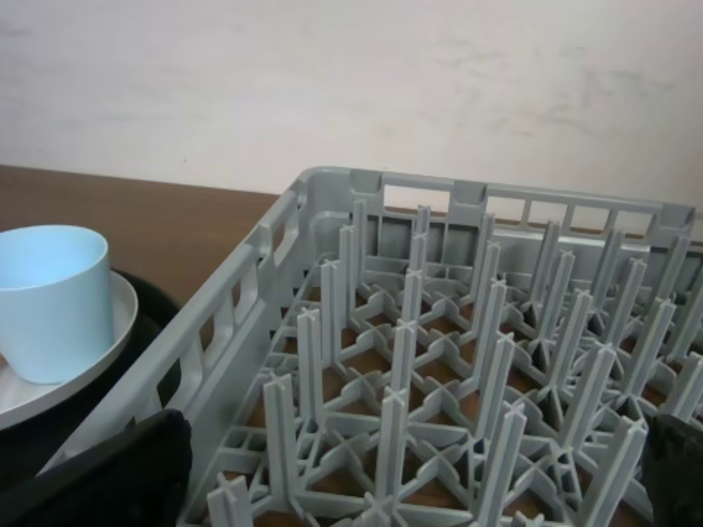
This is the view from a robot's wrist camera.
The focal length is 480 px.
Which direction, right or left, would the light blue cup travel in this view if relocated farther from the gripper on the same side?
Left.

Were the light blue cup moved across to the gripper's other side, would it appear right of the gripper in the image?
Yes.

